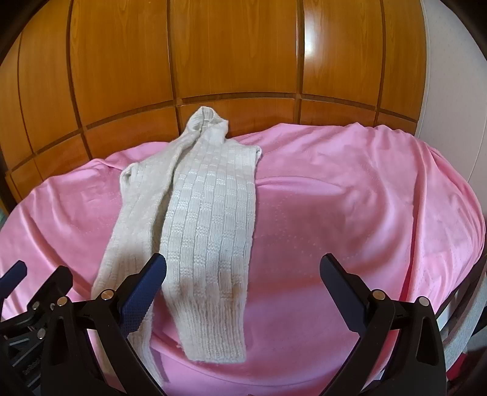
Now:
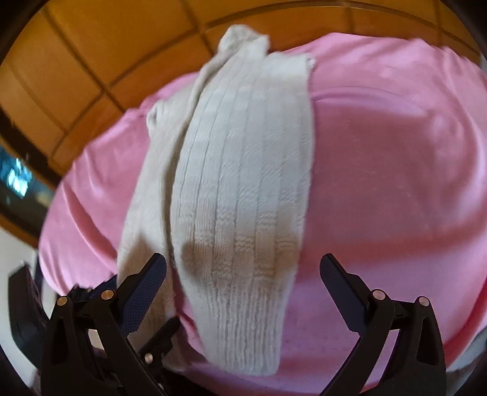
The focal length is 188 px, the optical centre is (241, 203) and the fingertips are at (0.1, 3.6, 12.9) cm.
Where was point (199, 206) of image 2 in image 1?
[182, 252]
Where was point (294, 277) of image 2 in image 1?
[246, 299]
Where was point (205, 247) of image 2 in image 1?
[188, 278]
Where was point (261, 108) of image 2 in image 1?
[222, 190]
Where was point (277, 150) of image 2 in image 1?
[232, 222]
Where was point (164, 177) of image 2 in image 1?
[151, 231]
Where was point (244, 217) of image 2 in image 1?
[211, 263]
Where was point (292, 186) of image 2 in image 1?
[240, 245]
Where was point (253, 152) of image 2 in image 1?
[217, 222]
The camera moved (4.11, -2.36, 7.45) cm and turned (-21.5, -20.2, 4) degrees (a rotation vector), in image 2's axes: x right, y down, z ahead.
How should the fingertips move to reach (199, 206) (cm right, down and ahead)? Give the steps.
Match in image 1: (182, 252)
Lens distortion: small
Corrected for the turn = (182, 252) rotated by (21.5, 20.2, -4) degrees = (252, 181)
Disparity in x = 252 - 199 = 53 px
Pixels from centre = 252 - 241 = 11 px
Depth = (focal length * move right - pixels from centre * move ahead) / disparity = (188 * 4.11 - 11 * 7.45) / 53 = (772.68 - 81.95) / 53 = 690.73 / 53 = 13.0 cm
Right of the camera = (x - centre x) * depth / focal length = (199 - 241) * 13.0 / 188 = -2.9 cm
Down from the camera = (y - centre y) * depth / focal length = (206 - 203) * 13.0 / 188 = 0.2 cm
From the fingertips = (right, down, depth) - fingertips = (-2.9, 0.2, 13.0) - (0.1, 3.6, 12.9) = (-3.0, -3.4, 0.1) cm
Between the fingers? no
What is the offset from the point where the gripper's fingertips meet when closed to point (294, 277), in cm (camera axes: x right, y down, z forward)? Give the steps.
Match in image 1: (246, 299)
Lens distortion: too large to triangulate
Estimated depth ~ 12.2 cm
Right of the camera ~ 3.8 cm
Down from the camera ~ 5.2 cm
From the fingertips = (right, down, depth) - fingertips = (3.8, 5.2, 12.2) - (0.1, 3.6, 12.9) = (3.7, 1.6, -0.7) cm
Between the fingers? maybe
